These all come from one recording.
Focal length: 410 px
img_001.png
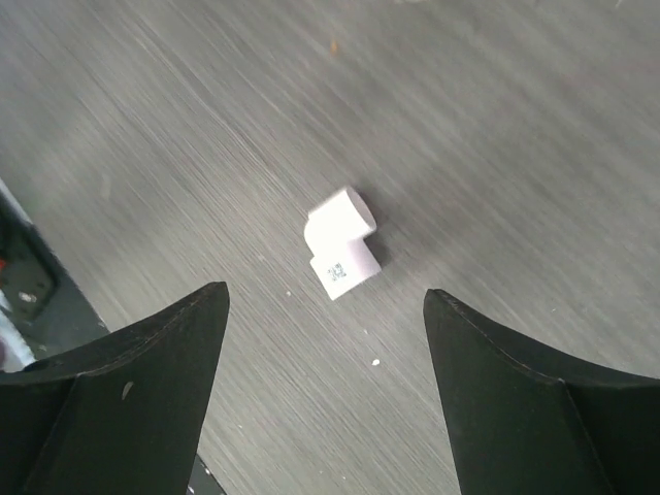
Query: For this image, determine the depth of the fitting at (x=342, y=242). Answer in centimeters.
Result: 24.8
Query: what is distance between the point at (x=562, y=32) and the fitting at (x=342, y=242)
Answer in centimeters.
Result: 17.0
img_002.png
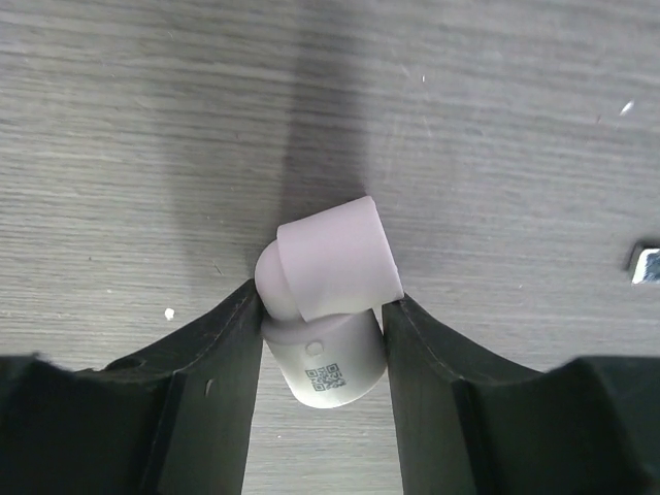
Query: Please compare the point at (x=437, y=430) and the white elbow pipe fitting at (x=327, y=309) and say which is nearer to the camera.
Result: point at (x=437, y=430)
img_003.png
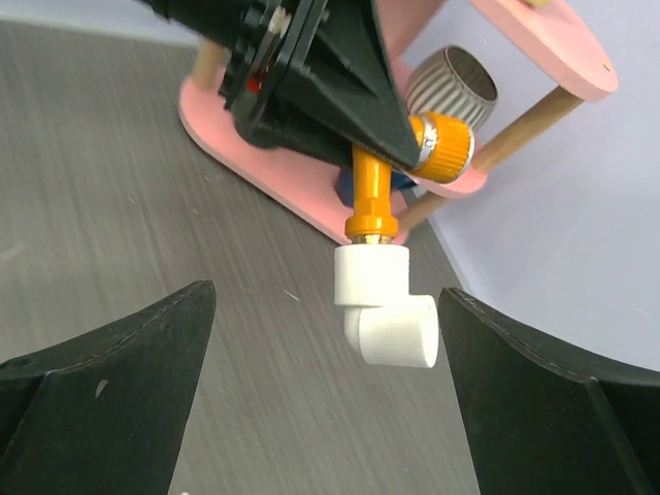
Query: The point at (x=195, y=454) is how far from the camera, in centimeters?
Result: 38.1
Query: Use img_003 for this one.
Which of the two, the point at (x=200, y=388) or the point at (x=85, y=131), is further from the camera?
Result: point at (x=85, y=131)
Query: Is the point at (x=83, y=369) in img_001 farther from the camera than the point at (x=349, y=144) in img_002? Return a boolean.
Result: False
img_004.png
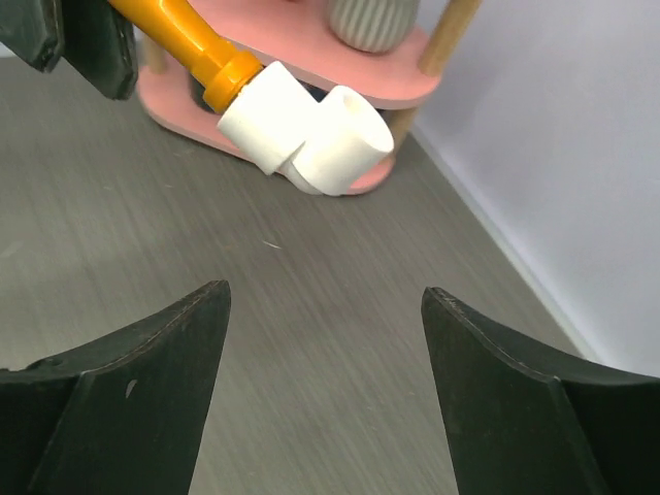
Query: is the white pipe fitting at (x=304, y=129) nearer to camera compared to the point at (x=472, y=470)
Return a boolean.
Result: False
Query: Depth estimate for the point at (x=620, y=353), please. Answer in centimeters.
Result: 56.7
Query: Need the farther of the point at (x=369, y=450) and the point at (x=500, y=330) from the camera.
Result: point at (x=369, y=450)
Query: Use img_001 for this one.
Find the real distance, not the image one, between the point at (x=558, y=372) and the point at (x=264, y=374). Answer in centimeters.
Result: 27.5
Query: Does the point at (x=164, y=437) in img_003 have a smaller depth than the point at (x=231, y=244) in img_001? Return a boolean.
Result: True
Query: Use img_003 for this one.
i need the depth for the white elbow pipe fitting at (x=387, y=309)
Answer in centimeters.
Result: 18.4
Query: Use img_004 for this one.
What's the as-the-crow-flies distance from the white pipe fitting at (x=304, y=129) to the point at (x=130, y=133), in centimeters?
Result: 50.8
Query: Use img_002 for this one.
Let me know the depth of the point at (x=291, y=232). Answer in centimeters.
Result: 12.7
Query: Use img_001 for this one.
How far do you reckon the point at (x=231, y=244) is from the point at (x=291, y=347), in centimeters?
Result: 9.1
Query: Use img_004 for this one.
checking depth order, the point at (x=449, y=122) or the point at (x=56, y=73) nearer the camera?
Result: point at (x=56, y=73)
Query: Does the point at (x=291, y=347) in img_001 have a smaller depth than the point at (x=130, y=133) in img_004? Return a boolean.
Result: True
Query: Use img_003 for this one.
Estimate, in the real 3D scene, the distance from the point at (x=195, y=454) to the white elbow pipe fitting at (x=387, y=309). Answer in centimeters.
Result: 30.2
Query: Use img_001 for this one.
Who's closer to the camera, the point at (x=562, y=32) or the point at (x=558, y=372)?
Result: point at (x=558, y=372)
